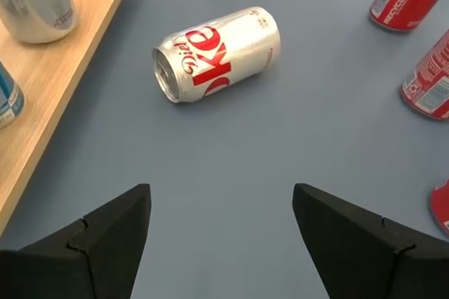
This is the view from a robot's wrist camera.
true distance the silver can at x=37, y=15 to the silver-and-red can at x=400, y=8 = 40.4 cm
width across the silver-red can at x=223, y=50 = 5.8 cm
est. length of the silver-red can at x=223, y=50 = 12.4 cm
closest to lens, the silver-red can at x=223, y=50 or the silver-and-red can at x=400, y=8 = the silver-red can
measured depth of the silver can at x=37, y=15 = 22.6 cm
